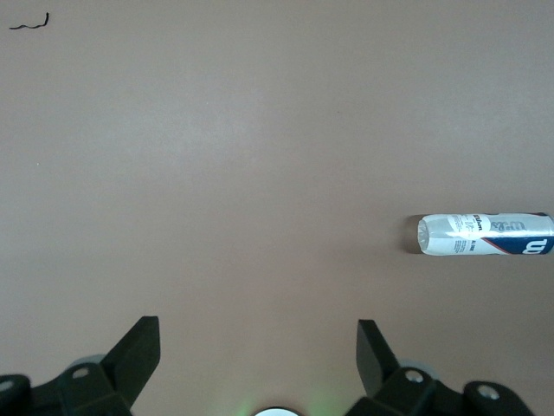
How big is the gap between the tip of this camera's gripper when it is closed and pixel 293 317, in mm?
544

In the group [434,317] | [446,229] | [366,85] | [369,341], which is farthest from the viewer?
[434,317]

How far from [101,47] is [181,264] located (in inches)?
17.48

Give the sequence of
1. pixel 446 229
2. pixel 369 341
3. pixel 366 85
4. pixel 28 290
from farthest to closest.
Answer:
pixel 28 290 > pixel 366 85 > pixel 446 229 > pixel 369 341

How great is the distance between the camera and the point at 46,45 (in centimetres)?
63.6

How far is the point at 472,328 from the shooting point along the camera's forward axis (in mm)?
665

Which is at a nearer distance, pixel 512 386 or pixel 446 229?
pixel 446 229

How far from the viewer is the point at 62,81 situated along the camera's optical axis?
0.643m

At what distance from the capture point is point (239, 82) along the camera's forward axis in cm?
62.3

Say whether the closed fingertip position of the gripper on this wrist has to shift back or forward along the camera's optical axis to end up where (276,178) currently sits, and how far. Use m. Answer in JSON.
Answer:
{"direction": "forward", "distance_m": 0.480}

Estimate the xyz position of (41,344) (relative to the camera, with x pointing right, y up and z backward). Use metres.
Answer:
(-0.524, -0.291, -0.730)

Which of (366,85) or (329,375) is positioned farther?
(329,375)

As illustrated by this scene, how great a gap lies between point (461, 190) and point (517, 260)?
0.177m

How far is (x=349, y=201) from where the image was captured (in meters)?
0.643

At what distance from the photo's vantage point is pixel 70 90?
2.114 feet

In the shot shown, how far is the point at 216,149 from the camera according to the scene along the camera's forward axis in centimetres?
64.4

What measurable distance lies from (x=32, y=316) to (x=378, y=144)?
2.652 ft

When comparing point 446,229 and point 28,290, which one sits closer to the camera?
point 446,229

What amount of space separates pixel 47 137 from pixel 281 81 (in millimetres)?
476

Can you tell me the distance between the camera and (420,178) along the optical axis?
629 mm

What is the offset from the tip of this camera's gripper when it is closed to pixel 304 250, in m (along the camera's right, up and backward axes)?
(0.059, -0.013, -0.498)

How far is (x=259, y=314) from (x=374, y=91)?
486 mm

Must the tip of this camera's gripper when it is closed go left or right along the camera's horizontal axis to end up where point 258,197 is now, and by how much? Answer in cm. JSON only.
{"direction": "left", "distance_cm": 3.1}

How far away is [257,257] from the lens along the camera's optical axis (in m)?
0.670

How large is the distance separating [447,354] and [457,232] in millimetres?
279

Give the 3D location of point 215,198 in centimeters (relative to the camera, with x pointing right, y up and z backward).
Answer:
(-12.5, 2.5, -65.8)

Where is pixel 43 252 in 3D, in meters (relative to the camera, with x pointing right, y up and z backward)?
(-0.495, -0.086, -0.697)
